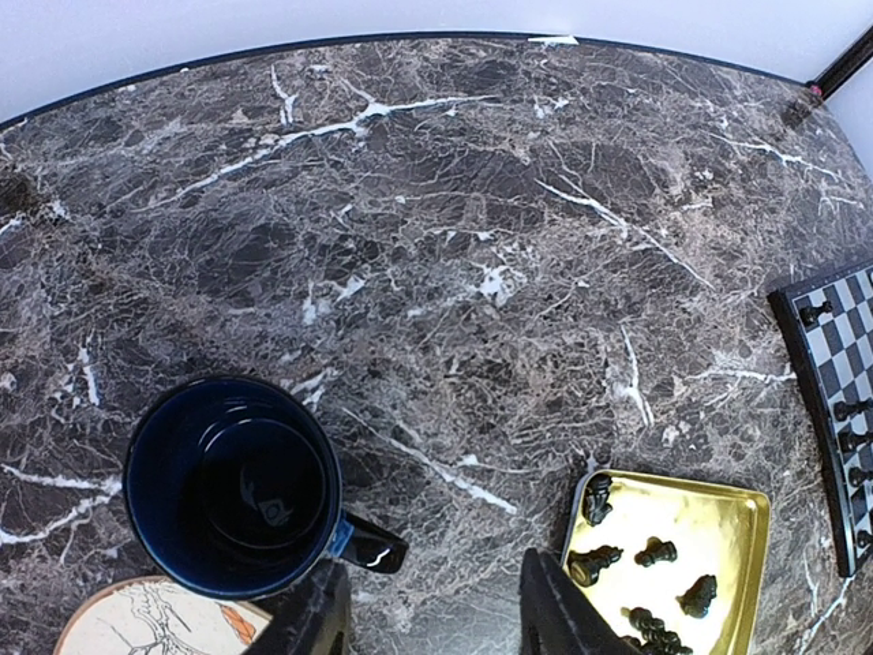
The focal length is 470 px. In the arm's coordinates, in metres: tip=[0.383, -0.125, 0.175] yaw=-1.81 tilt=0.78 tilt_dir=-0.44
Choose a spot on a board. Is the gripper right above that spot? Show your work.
Board: pixel (832, 348)
Spot straight below the gripper: (393, 537)
Gap right in the picture ≈ 0.407 m
Gap up in the picture ≈ 0.103 m
Picture right, in the arm's axes = (cos(yaw), sin(yaw)) = (cos(-1.81), sin(-1.81)) = (-0.237, -0.972)
Picture up, in the arm's axes = (-sin(yaw), cos(yaw)) = (0.972, -0.237)
Move = gap right * picture right + gap up * picture up = 0.407 * (-0.237, -0.972) + 0.103 * (0.972, -0.237) = (0.004, -0.420) m
Goal = tip + move = (0.383, -0.125) + (0.004, -0.420) = (0.387, -0.545) m
Distance to move = sqrt(0.004^2 + (-0.420)^2) = 0.420 m
Lined up (within 0.02 m)? 0.420 >= 0.02, so no
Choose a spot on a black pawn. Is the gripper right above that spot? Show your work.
Black pawn: pixel (810, 314)
Spot straight below the gripper: (393, 537)
Gap right in the picture ≈ 0.371 m
Gap up in the picture ≈ 0.133 m
Picture right, in the arm's axes = (cos(yaw), sin(yaw)) = (cos(-1.81), sin(-1.81)) = (-0.237, -0.972)
Picture up, in the arm's axes = (-sin(yaw), cos(yaw)) = (0.972, -0.237)
Move = gap right * picture right + gap up * picture up = 0.371 * (-0.237, -0.972) + 0.133 * (0.972, -0.237) = (0.041, -0.392) m
Goal = tip + move = (0.383, -0.125) + (0.041, -0.392) = (0.424, -0.517) m
Distance to move = sqrt(0.041^2 + (-0.392)^2) = 0.394 m
Lined up (within 0.02 m)? 0.394 >= 0.02, so no
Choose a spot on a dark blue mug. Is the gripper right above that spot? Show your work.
Dark blue mug: pixel (235, 481)
Spot straight below the gripper: (393, 537)
Gap right in the picture ≈ -0.080 m
Gap up in the picture ≈ 0.021 m
Picture right, in the arm's axes = (cos(yaw), sin(yaw)) = (cos(-1.81), sin(-1.81)) = (-0.237, -0.972)
Picture up, in the arm's axes = (-sin(yaw), cos(yaw)) = (0.972, -0.237)
Move = gap right * picture right + gap up * picture up = -0.080 * (-0.237, -0.972) + 0.021 * (0.972, -0.237) = (0.039, 0.073) m
Goal = tip + move = (0.383, -0.125) + (0.039, 0.073) = (0.422, -0.052) m
Distance to move = sqrt(0.039^2 + 0.073^2) = 0.083 m
Lined up (within 0.02 m)? 0.083 >= 0.02, so no
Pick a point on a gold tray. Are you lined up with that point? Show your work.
Gold tray: pixel (716, 524)
Spot straight below the gripper: (393, 537)
Gap right in the picture ≈ 0.236 m
Gap up in the picture ≈ -0.025 m (as if seen from straight overhead; perspective puts the point's pixel above the landing spot)
Picture right, in the arm's axes = (cos(yaw), sin(yaw)) = (cos(-1.81), sin(-1.81)) = (-0.237, -0.972)
Picture up, in the arm's axes = (-sin(yaw), cos(yaw)) = (0.972, -0.237)
Move = gap right * picture right + gap up * picture up = 0.236 * (-0.237, -0.972) + (-0.025) * (0.972, -0.237) = (-0.080, -0.223) m
Goal = tip + move = (0.383, -0.125) + (-0.080, -0.223) = (0.303, -0.348) m
Distance to move = sqrt((-0.080)^2 + (-0.223)^2) = 0.237 m
Lined up (within 0.02 m)? 0.237 >= 0.02, so no
